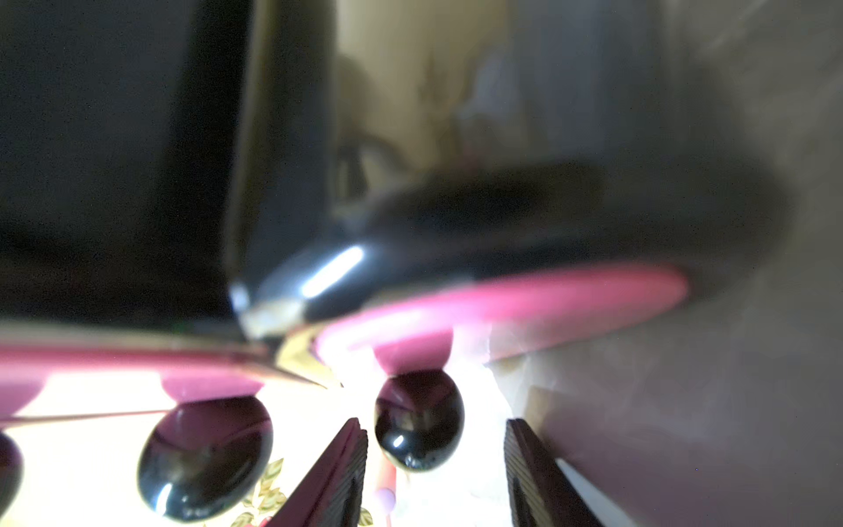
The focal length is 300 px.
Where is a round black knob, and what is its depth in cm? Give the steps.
Position in the image: (419, 410)
Endpoints: (376, 421), (463, 421)
Size in the image = 463 - 376 = 87 px
Real size ≈ 2.8 cm
Depth = focal length · real size / size in the image = 300 · 2.8 / 87 = 9.7 cm
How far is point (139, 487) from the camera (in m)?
0.076
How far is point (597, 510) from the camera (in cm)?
7.1
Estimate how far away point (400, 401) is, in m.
0.093
